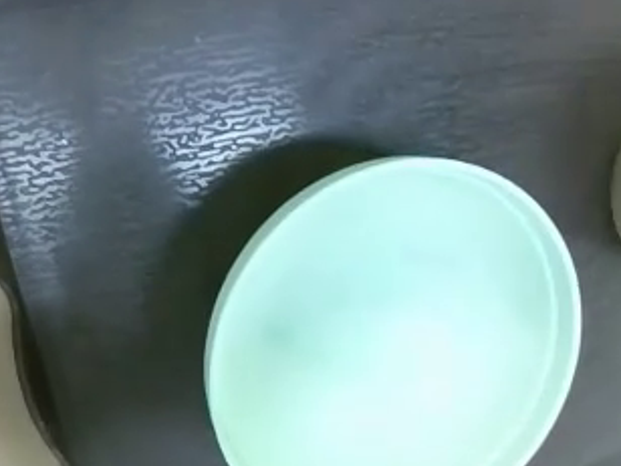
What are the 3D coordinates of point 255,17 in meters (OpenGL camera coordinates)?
(-0.016, 0.067, -0.219)

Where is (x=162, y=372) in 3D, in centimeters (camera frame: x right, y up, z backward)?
(-4.8, -4.5, -23.1)

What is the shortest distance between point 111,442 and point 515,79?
187mm

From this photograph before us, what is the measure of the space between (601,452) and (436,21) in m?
0.198

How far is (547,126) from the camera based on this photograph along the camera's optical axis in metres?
0.257

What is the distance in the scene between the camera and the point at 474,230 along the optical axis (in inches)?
8.04

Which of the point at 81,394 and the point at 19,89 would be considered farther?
the point at 81,394

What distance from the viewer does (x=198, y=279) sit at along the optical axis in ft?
0.750

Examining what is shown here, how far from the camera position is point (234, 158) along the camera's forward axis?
0.224 meters

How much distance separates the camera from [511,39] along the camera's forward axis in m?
0.247

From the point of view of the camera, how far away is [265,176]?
22.9cm

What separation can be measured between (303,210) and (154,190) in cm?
6.0

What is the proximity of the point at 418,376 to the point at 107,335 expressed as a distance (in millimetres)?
97

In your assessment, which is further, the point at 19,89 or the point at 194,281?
the point at 194,281

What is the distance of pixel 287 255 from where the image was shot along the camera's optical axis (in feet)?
0.601

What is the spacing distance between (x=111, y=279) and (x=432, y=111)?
11.8cm

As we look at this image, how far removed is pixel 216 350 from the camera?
0.589 feet

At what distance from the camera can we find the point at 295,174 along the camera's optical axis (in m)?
0.232

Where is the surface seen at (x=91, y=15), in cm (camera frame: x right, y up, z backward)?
(-6.3, 6.6, -20.4)

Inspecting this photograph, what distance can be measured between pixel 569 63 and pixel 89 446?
217mm
